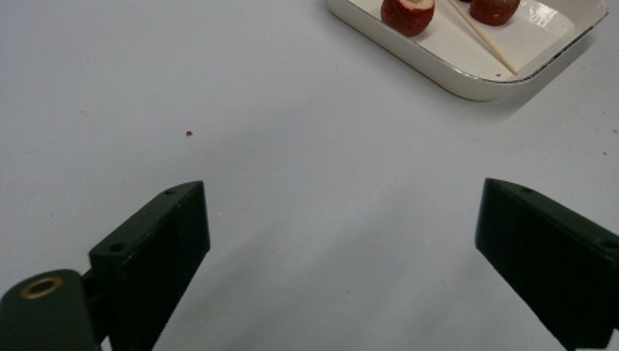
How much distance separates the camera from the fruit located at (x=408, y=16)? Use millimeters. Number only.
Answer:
187
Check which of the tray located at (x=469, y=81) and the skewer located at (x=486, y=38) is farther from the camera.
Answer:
skewer
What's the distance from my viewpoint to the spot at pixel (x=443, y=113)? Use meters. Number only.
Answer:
0.169
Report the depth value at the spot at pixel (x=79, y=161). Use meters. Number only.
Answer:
0.142
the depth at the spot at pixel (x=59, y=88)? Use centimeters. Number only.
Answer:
16.7
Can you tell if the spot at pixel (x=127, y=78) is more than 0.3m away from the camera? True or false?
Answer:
False
